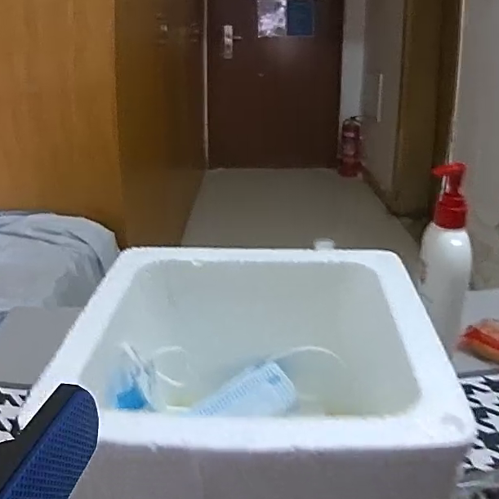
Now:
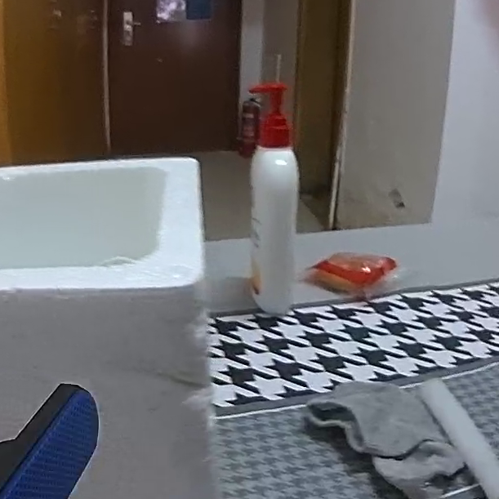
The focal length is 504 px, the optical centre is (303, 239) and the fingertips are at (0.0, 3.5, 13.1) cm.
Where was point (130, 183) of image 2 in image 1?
[330, 279]
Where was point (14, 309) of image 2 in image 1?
[288, 463]
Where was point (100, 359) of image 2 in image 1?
out of view
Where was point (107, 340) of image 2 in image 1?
[376, 485]
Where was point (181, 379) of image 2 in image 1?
out of view
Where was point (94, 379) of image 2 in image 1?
out of view
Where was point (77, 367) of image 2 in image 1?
out of view
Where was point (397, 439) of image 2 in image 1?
out of view
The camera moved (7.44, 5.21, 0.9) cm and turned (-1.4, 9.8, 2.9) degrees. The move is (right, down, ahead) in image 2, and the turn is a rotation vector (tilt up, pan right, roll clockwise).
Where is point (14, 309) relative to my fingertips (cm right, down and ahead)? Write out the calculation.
Match in image 1: (288, 463)
Lens distortion: too large to triangulate
Depth ≈ 15.7 cm
Right of the camera ≈ -10.3 cm
Down from the camera ≈ 2.5 cm
From the fingertips = (right, down, depth) − fingertips = (-10.3, 2.5, 15.7) − (0.0, 3.5, 13.1) = (-10.3, -1.0, 2.6) cm
Would the fingertips close on that exact spot? no
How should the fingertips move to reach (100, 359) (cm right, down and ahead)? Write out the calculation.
Match in image 1: out of view, so can't triangulate
Depth ≈ 17.2 cm
Right of the camera ≈ -7.5 cm
Down from the camera ≈ 4.4 cm
From the fingertips = (right, down, depth) − fingertips = (-7.5, 4.4, 17.2) − (0.0, 3.5, 13.1) = (-7.5, 0.9, 4.1) cm
Would the fingertips close on that exact spot? no
